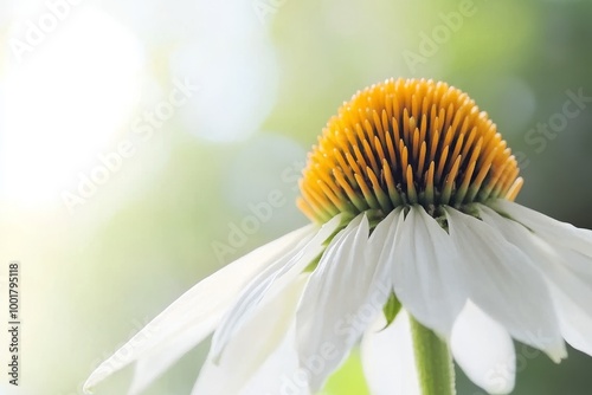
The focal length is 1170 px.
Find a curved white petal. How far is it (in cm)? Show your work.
Pixel: (338, 303)
Edge pixels: (311, 389), (365, 215)
Size in pixels = √((365 - 311)² + (389 - 215)²) = 182 px
Physical size ≈ 2.4 cm
Depth = focal length · physical size / size in pixels = 1170 · 2.4 / 182 = 15.4 cm
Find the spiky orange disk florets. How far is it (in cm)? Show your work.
Pixel: (407, 153)
Edge pixels: (306, 167), (504, 141)
Size in pixels = √((504 - 306)² + (167 - 141)²) = 200 px
Physical size ≈ 3.2 cm
Depth = focal length · physical size / size in pixels = 1170 · 3.2 / 200 = 18.7 cm
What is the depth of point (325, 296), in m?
0.156
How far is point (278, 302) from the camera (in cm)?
16.4
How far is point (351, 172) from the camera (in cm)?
18.5
